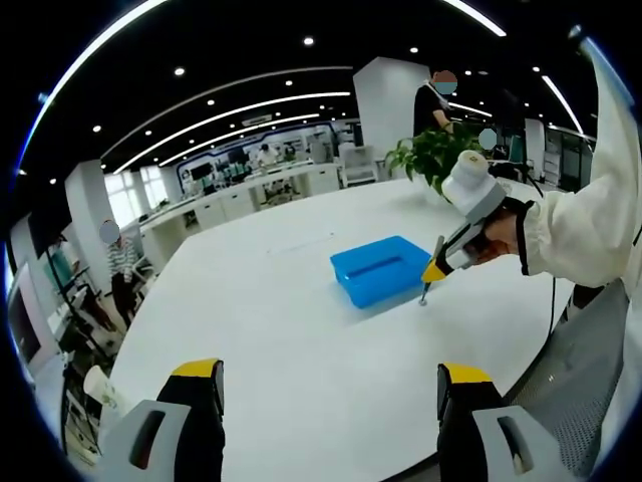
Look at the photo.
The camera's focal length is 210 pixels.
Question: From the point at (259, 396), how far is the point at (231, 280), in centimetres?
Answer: 34.6 centimetres

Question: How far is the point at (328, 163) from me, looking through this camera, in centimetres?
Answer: 315.1 centimetres

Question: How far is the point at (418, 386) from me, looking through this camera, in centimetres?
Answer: 21.6 centimetres

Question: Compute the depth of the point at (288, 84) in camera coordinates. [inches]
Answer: 113.0 inches

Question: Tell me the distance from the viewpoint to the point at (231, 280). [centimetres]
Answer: 50.8 centimetres

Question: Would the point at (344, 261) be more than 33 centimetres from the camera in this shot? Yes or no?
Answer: yes

